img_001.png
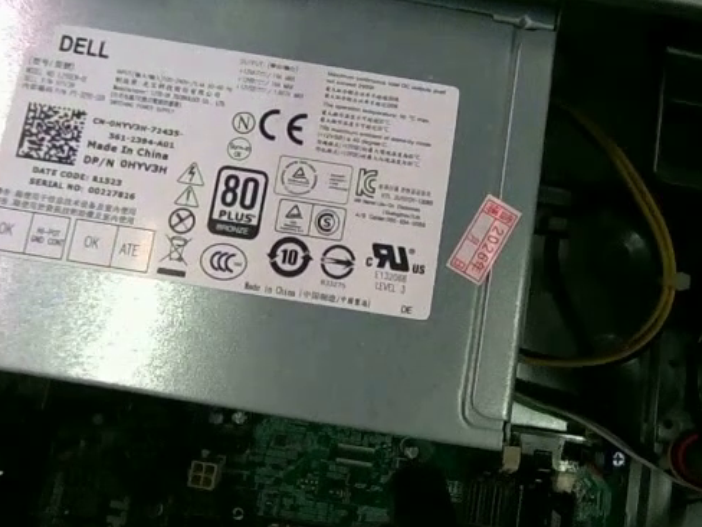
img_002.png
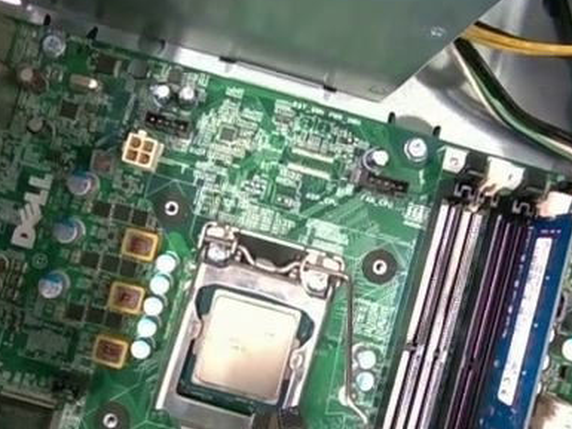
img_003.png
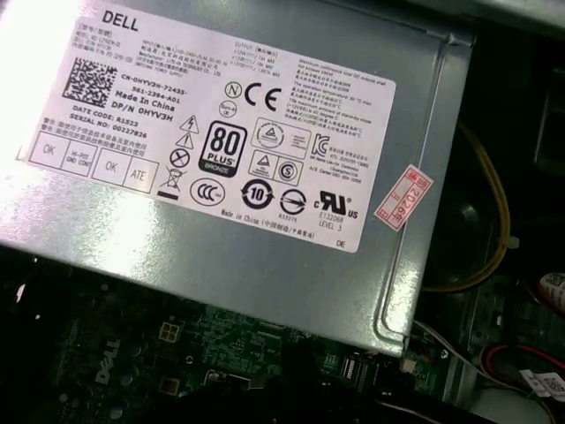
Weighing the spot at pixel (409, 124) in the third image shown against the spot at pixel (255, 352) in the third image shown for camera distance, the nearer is the spot at pixel (409, 124) in the third image shown.
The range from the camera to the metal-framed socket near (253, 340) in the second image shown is 8 inches.
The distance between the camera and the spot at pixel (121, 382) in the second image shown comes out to 8 inches.
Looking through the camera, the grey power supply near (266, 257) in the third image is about 3 inches away.
